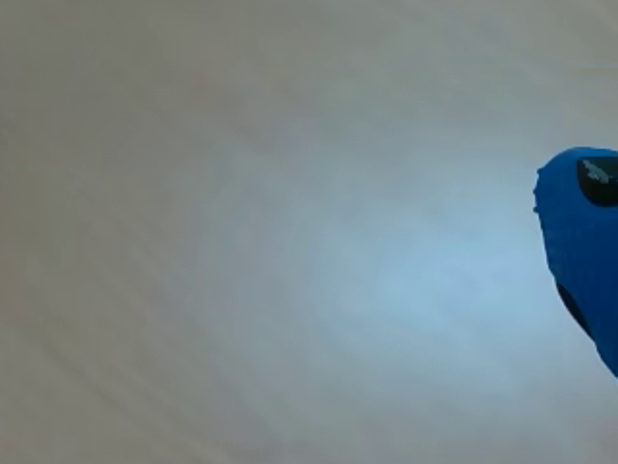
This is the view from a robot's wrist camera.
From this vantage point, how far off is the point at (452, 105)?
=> ~0.345 m.
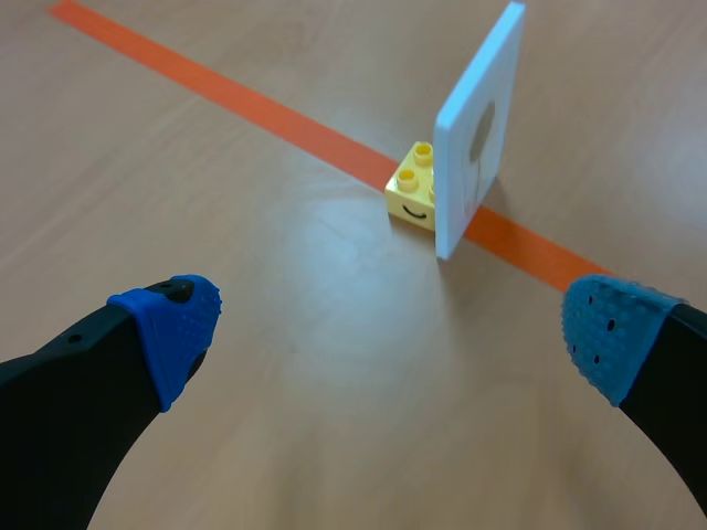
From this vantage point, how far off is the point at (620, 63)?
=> ~0.240 m.
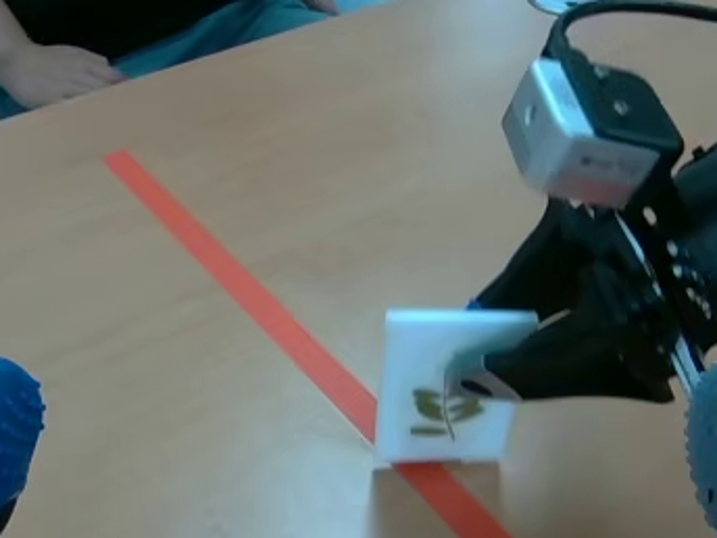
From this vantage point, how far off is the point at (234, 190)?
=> ~0.570 m.
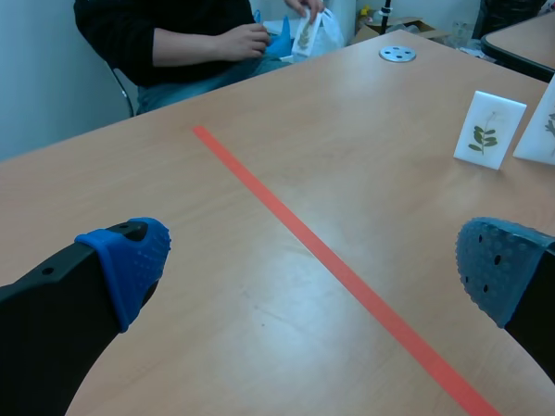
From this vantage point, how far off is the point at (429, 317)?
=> ~0.346 m.
